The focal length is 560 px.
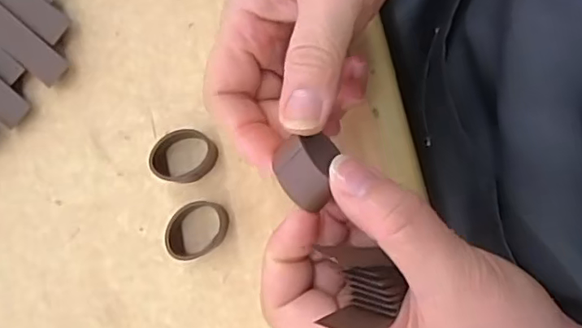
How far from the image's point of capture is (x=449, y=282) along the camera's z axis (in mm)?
196

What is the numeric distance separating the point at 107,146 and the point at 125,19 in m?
0.073

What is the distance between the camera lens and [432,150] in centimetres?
41.3

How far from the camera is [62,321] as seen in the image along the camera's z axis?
29.6 centimetres

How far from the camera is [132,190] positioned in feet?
0.997

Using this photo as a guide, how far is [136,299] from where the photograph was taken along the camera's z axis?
297 mm

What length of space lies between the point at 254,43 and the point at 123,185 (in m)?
0.117

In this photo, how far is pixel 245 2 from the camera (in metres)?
0.236

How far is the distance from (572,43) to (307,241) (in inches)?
6.17

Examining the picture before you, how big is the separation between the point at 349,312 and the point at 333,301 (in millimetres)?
16

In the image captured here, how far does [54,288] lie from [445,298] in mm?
204

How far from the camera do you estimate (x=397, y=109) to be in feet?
0.993

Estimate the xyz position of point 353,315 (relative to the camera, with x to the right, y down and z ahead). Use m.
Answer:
(0.022, 0.053, 0.200)

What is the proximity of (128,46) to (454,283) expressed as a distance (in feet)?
0.709

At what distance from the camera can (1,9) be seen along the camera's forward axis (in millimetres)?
304

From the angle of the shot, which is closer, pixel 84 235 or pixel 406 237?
pixel 406 237

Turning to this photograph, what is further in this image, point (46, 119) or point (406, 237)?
point (46, 119)

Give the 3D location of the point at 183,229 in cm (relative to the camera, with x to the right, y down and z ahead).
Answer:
(-5.7, 3.4, 30.0)

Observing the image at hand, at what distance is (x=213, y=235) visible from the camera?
29.2 centimetres

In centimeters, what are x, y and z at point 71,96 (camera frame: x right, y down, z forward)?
(-12.1, -3.7, 31.1)
